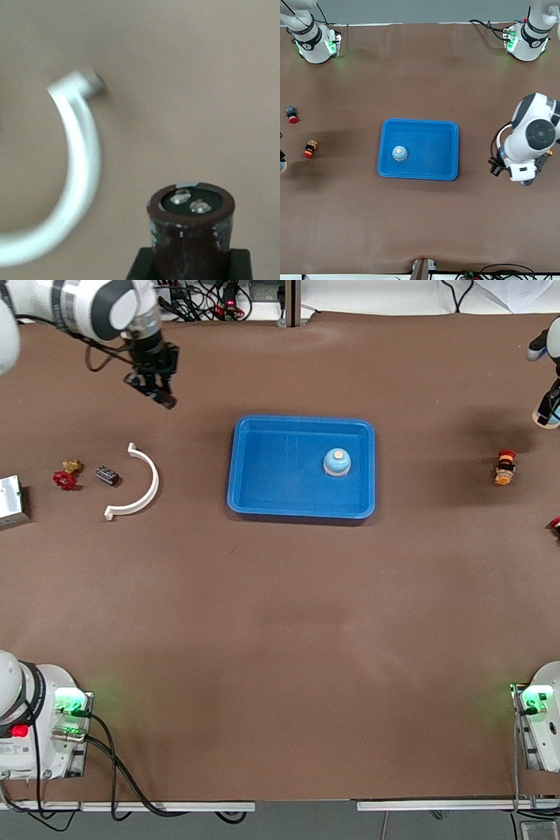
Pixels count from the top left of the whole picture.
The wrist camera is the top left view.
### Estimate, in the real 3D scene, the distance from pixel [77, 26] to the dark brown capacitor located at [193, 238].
20.6cm

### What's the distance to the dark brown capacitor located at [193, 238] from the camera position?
14.0cm

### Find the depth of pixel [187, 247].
14.1cm

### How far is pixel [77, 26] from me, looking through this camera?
30.3cm

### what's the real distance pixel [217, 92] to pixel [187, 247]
16.7cm

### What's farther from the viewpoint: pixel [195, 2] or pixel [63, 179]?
pixel [63, 179]

